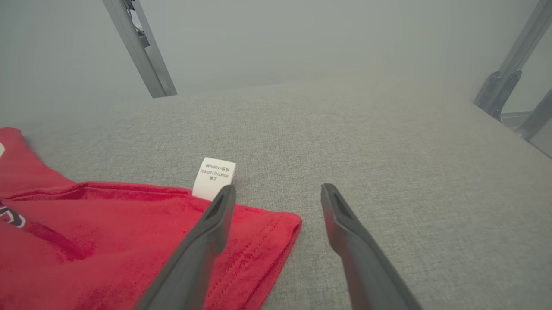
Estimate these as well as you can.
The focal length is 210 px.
Edge to edge, the white care label seen at column 215, row 175 spans 0.025 m.
The distance separating the garment seen at column 92, row 234 and the white care label seen at column 215, row 175 is roughly 0.085 m.
